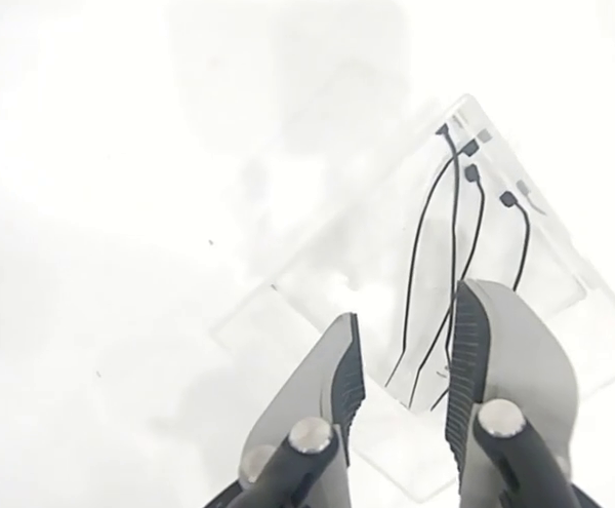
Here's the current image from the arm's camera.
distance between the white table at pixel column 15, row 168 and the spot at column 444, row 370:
16.1 centimetres.
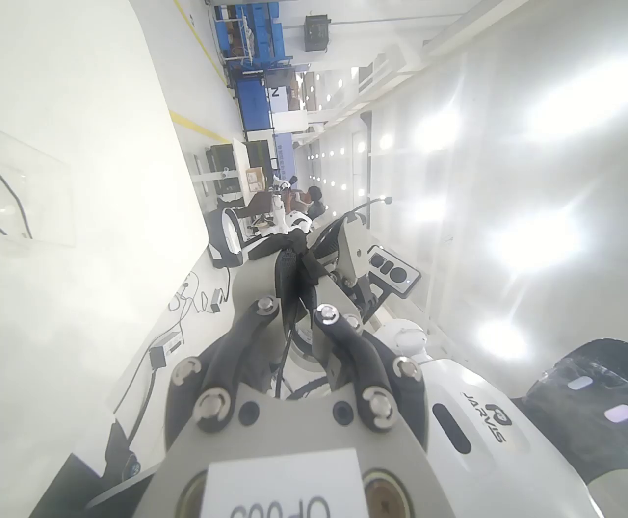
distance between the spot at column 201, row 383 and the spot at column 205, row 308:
230.0 centimetres.
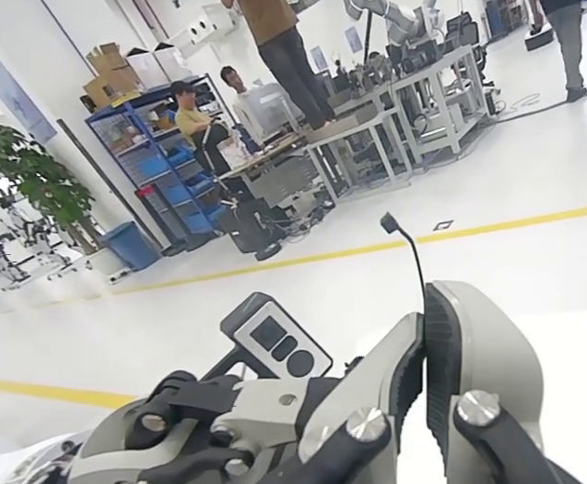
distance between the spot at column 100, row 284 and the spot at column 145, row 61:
236.5 centimetres.
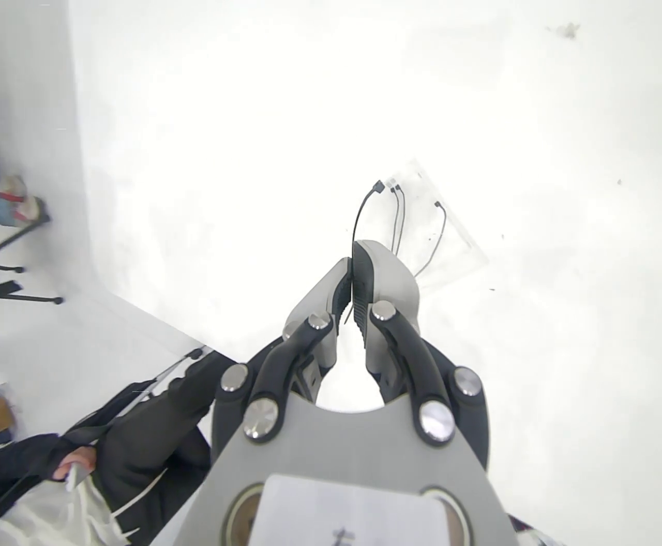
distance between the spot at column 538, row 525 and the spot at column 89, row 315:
265.2 centimetres.
